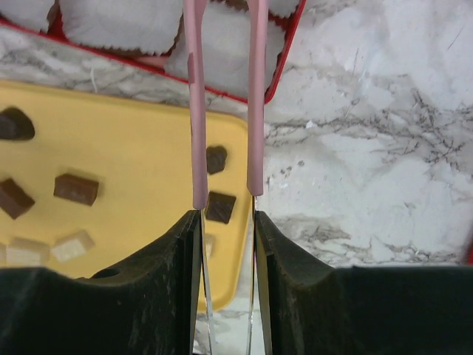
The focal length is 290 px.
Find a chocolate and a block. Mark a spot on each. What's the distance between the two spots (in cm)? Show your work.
Chocolate: at (76, 188), depth: about 26.4 cm
Block: at (76, 244), depth: about 28.8 cm
Gap in the image plane: about 5.8 cm
Depth gap = 28.8 - 26.4 = 2.4 cm
Straight-line distance = sqrt(gap in the image plane^2 + depth gap^2) = sqrt(5.8^2 + 2.4^2) = 6.3 cm
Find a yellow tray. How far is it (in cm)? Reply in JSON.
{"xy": [128, 144], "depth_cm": 26.6}
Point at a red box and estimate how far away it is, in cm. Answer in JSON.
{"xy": [290, 24], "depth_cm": 21.5}
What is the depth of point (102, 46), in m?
0.229
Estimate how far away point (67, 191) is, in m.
0.265
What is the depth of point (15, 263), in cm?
29.6
